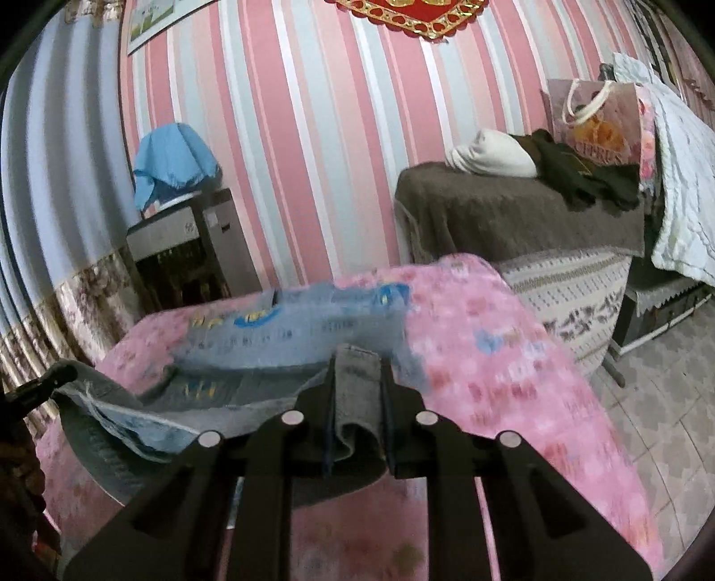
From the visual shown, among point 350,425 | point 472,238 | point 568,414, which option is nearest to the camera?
point 350,425

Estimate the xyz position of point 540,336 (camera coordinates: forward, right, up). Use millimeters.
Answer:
(314, 251, -59)

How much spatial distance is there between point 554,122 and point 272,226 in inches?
50.33

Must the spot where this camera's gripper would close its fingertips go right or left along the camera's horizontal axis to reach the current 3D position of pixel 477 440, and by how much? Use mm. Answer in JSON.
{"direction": "right", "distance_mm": 35}

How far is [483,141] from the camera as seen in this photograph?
0.623m

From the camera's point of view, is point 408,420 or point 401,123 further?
point 401,123

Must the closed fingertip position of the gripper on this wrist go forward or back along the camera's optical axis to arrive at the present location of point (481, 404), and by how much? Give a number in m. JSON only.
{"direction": "forward", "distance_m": 0.128}

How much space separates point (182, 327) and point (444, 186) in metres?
0.766

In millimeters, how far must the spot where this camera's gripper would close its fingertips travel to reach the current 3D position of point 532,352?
280

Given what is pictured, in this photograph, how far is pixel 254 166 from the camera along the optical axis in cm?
95.4

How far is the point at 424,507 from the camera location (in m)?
0.177

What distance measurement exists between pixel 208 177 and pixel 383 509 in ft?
3.589

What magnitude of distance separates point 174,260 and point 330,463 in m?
0.970

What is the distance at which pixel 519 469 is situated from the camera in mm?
50

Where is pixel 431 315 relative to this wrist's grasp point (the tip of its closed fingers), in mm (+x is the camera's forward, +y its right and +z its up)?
(305, 118, 0)

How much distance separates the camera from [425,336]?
15.26 inches

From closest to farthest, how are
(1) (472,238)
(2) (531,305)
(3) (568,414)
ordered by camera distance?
(3) (568,414) → (1) (472,238) → (2) (531,305)

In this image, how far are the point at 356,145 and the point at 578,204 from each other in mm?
773

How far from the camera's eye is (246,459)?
0.186 feet

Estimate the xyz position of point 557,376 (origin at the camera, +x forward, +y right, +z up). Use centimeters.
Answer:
(25.0, 23.5, -9.7)

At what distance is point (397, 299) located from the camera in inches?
17.15

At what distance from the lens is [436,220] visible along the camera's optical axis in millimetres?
607

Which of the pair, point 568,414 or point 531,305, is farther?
point 531,305

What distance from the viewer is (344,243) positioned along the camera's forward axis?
1.102 metres

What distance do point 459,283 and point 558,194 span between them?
0.374m

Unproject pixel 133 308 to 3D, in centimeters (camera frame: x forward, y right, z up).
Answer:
(84.0, -90.9, -6.0)

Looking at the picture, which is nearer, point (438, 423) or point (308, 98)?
point (438, 423)
